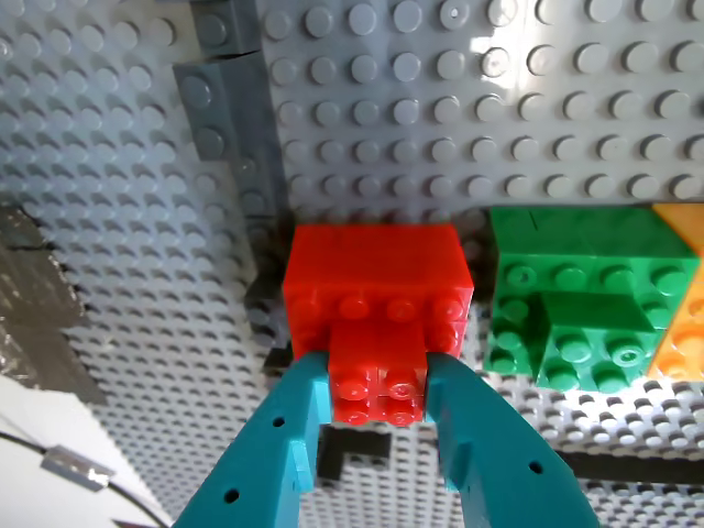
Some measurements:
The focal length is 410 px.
From the viewpoint of this photo, the surface at [613, 491] is 13 centimeters away.
The straight-line distance between the surface at [648, 102] and the surface at [329, 183] is 6 centimeters.
The camera is separated from the surface at [611, 204] by 8 centimeters.
